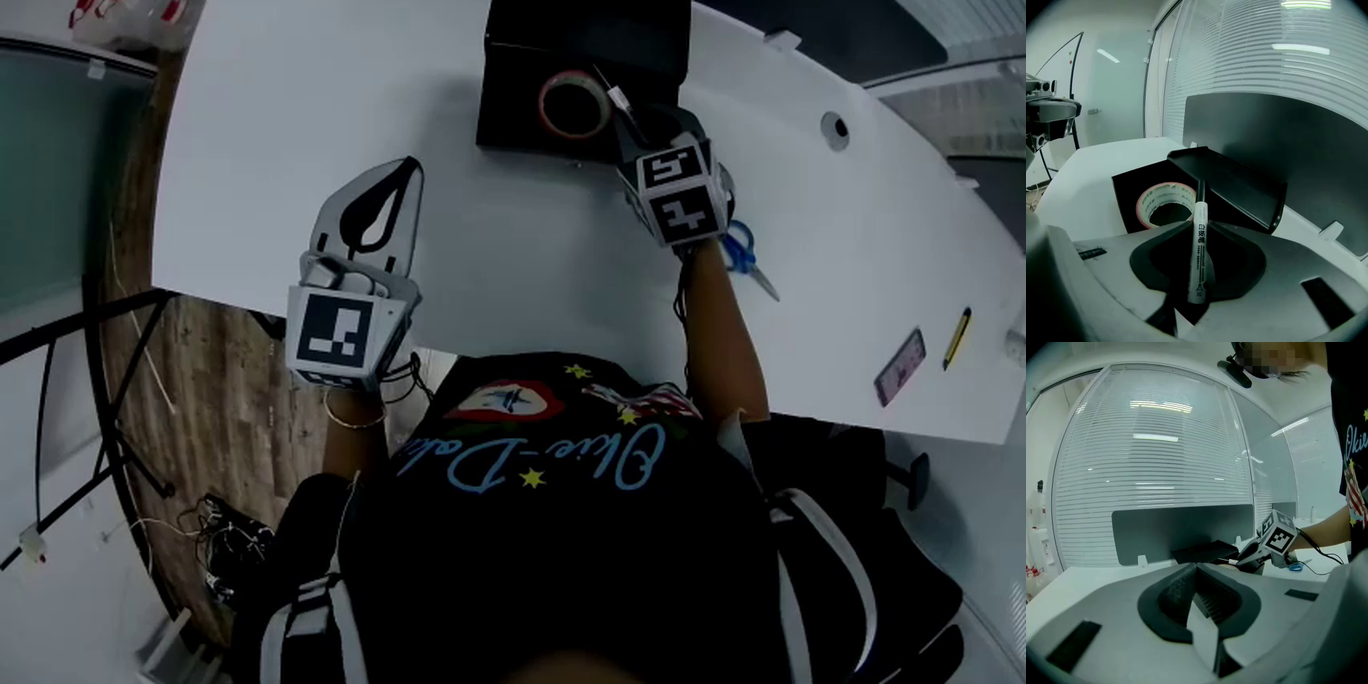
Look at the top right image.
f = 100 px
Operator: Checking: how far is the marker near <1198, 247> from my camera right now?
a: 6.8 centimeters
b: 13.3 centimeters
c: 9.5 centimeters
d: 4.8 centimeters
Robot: c
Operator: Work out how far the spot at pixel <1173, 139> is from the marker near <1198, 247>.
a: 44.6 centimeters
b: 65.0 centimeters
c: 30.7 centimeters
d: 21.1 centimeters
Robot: b
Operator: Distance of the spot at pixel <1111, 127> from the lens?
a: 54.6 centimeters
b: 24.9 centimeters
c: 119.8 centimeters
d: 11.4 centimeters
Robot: c
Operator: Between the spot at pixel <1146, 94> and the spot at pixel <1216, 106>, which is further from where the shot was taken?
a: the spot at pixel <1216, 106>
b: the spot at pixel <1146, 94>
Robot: b
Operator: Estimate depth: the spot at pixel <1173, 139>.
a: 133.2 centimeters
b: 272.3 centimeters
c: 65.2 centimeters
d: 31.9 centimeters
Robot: c
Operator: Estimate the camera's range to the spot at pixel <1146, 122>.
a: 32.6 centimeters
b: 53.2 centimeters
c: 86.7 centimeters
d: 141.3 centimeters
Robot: d
